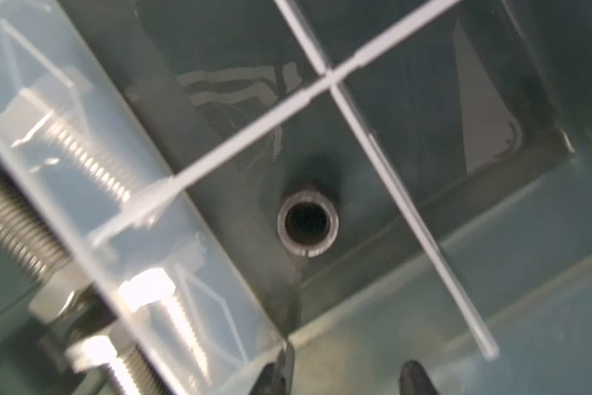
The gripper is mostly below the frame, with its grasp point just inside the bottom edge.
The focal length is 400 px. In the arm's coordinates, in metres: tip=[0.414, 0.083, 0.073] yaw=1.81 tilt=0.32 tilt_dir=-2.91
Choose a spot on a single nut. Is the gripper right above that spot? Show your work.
Single nut: pixel (309, 224)
Where the gripper would land: (332, 279)
Gap right in the image ≈ -0.008 m
Gap up in the image ≈ 0.023 m
Image right, in the arm's axes = (cos(yaw), sin(yaw)) = (cos(1.81), sin(1.81)) = (-0.237, 0.972)
Image up, in the arm's axes = (-sin(yaw), cos(yaw)) = (-0.972, -0.237)
Move = gap right * image right + gap up * image up = -0.008 * (-0.237, 0.972) + 0.023 * (-0.972, -0.237) = (-0.020, -0.013) m
Goal = tip + move = (0.414, 0.083) + (-0.020, -0.013) = (0.394, 0.070) m
Length of the move = sqrt((-0.020)^2 + (-0.013)^2) = 0.024 m
Lined up (within 0.02 m)? 0.024 >= 0.02, so no
